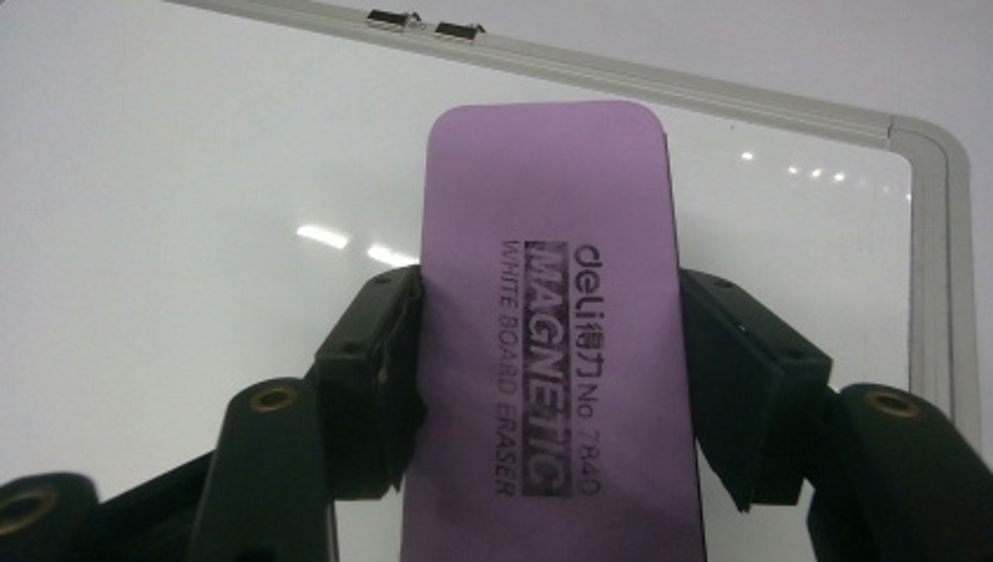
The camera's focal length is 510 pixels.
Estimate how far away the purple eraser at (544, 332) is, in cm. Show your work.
Real span ≈ 4.3 cm
Edge pixels: (422, 332), (680, 332)
Apparent span = 680 - 422 = 258 px
Depth = focal length × real span / apparent span = 510 × 4.3 / 258 = 8.5 cm
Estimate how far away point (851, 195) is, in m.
0.182
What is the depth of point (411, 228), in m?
0.186
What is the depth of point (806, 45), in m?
0.223
